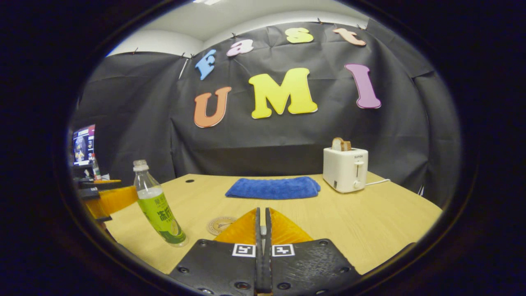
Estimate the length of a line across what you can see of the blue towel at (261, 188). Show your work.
Real span ≈ 37.7 cm
Opposite edges: (228, 189), (320, 187)
Apparent span = √((320 - 228)² + (189 - 187)²) = 92 px
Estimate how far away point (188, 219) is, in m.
0.324
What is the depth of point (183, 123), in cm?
84.7
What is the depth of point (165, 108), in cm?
73.9
